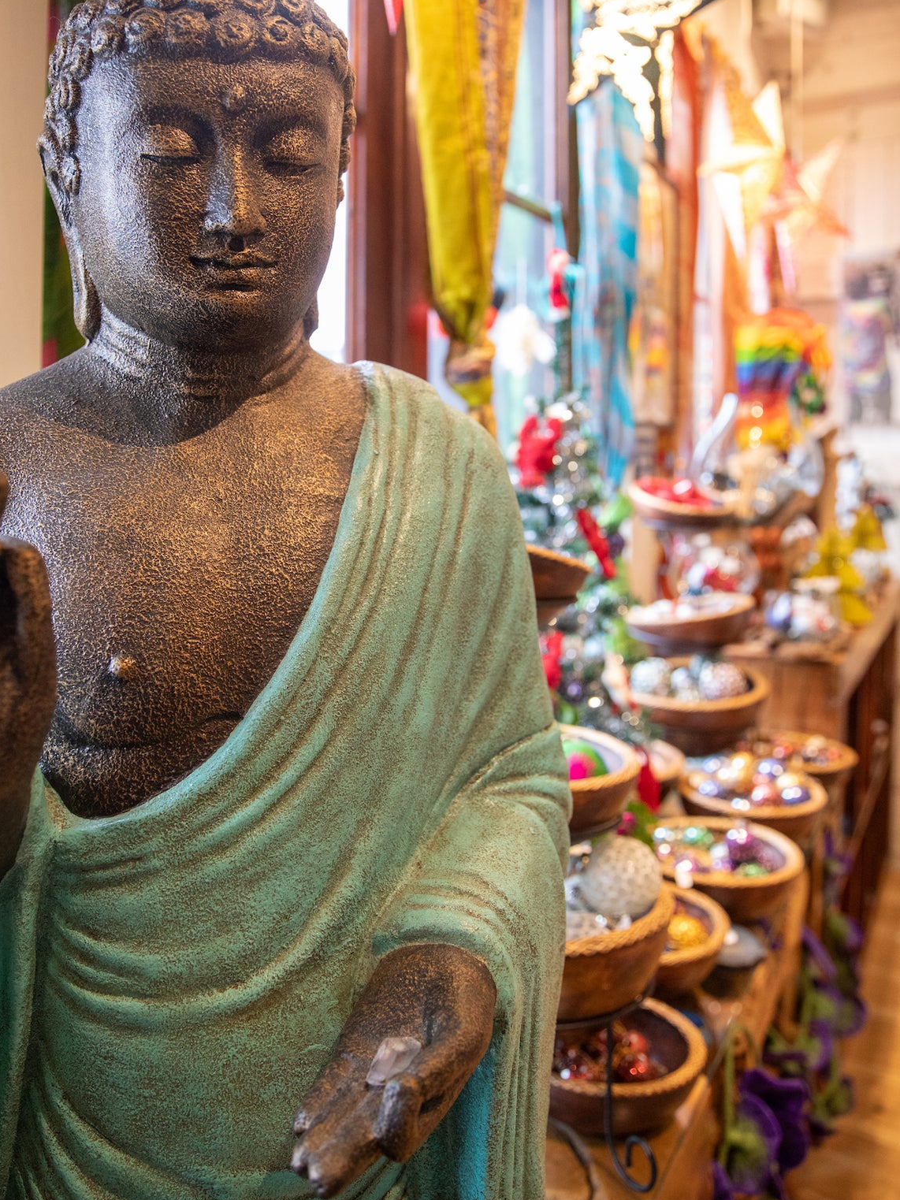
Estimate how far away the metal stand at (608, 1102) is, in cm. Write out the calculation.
Edges: (585, 1019), (628, 1188)
Actual size: about 21.5 cm
Size in the image = sqrt((628 - 585)^2 + (1188 - 1019)^2) = 174 px
Focal length: about 1030 px
Distance from the camera = focal length * actual size / size in the image = 1030 * 21.5 / 174 = 127.3 cm
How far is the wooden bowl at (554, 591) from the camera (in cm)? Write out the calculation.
Edges: (541, 546), (541, 629)
Actual size: about 9.8 cm
Size in the image = 629 - 546 = 83 px
Distance from the camera = focal length * actual size / size in the image = 1030 * 9.8 / 83 = 121.6 cm
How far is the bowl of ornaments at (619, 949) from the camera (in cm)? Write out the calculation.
Edges: (615, 830), (603, 1014)
Actual size: about 23.7 cm
Size in the image = sqrt((615 - 603)^2 + (1014 - 830)^2) = 184 px
Distance from the camera = focal length * actual size / size in the image = 1030 * 23.7 / 184 = 132.7 cm
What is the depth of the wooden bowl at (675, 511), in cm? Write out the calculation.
Edges: (629, 496), (736, 523)
Actual size: about 28.2 cm
Size in the image = sqrt((736 - 629)^2 + (523 - 496)^2) = 110 px
Distance from the camera = focal length * actual size / size in the image = 1030 * 28.2 / 110 = 264.1 cm
